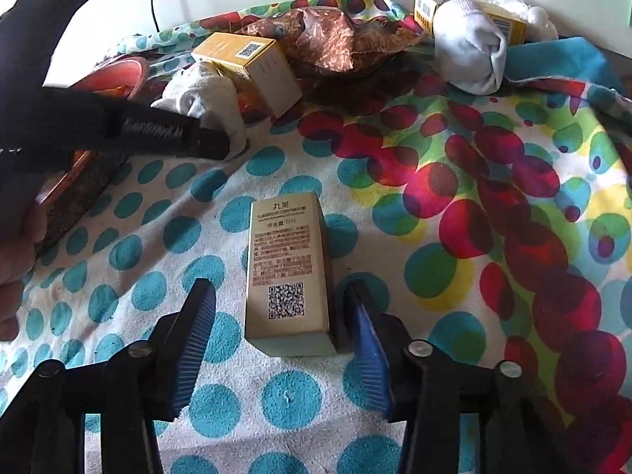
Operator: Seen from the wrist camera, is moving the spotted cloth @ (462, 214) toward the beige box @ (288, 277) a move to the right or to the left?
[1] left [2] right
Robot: 1
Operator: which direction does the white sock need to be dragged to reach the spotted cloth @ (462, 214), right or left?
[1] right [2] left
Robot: 1
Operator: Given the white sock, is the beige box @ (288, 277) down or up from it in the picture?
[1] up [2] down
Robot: 2
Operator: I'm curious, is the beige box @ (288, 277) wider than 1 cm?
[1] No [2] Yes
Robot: 2
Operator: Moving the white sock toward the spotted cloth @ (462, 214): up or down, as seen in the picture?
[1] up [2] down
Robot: 2
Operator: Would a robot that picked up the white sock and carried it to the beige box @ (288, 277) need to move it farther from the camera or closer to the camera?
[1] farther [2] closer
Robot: 2
